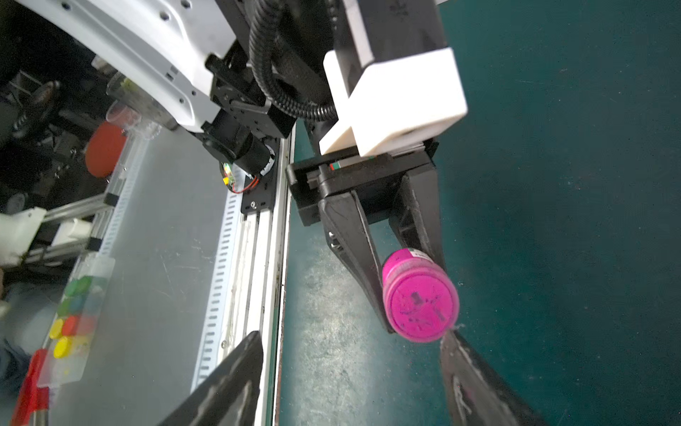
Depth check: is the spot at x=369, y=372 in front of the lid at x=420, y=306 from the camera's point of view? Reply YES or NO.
NO.

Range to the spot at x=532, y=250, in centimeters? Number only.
28.8

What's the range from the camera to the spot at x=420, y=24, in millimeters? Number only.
72

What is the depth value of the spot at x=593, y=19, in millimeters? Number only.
375

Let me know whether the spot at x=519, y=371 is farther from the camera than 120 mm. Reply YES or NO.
YES.

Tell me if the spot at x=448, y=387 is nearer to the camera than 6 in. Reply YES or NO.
YES.

